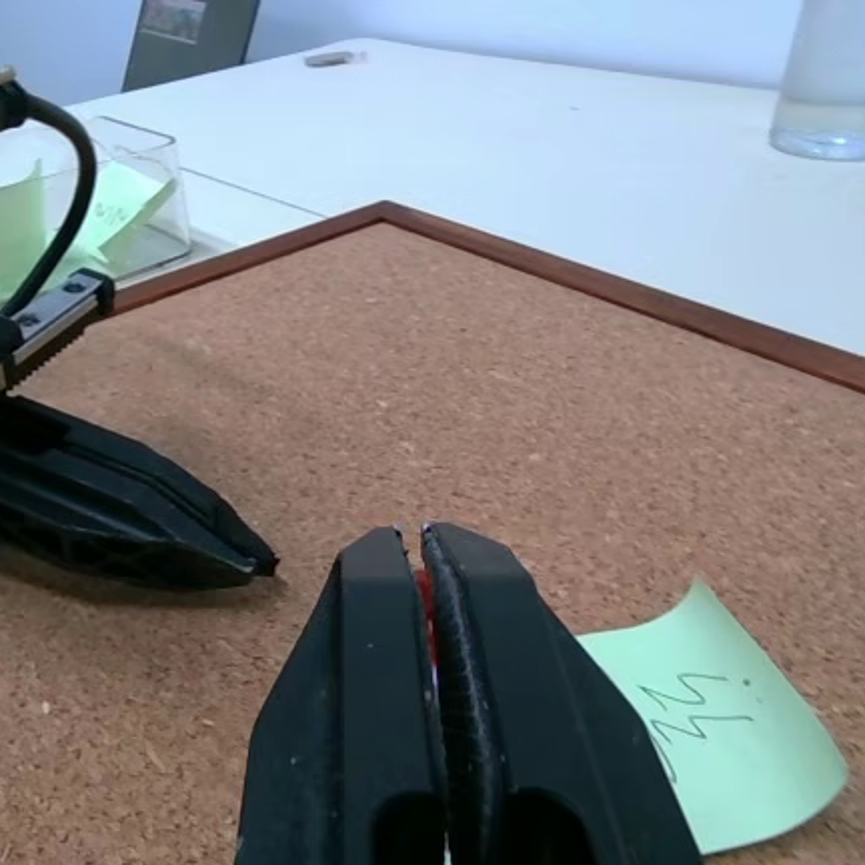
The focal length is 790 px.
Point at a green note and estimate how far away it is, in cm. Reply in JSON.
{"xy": [751, 761], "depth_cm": 14.1}
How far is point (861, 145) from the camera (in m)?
0.45
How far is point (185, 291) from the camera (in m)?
0.33
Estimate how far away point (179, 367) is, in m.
0.28
